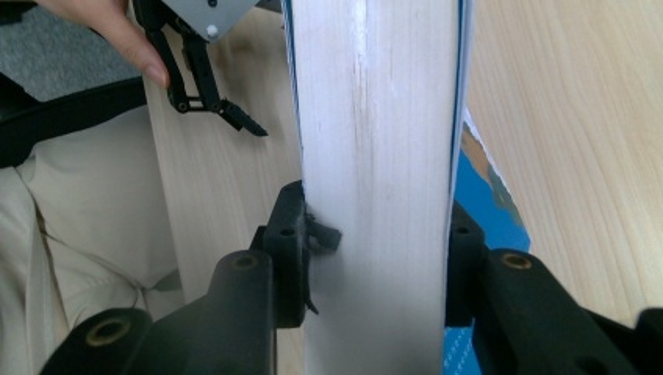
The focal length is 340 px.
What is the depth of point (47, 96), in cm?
98.7
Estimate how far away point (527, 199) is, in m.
0.290
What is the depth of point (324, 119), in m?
0.078
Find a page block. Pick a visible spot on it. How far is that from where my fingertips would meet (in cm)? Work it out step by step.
Where the fingertips would meet: pixel (357, 206), depth ~ 11.2 cm
Page block: pixel (376, 117), depth ~ 7.3 cm
Ahead = object depth - fingertip depth = 7.3 - 11.2 = -3.9 cm
Right of the fingertips ~ 0.1 cm
Down from the fingertips ~ -2.1 cm
Total distance = sqrt(ahead**2 + right**2 + down**2) = sqrt((-3.9)**2 + 0.1**2 + (-2.1)**2) = 4.4 cm
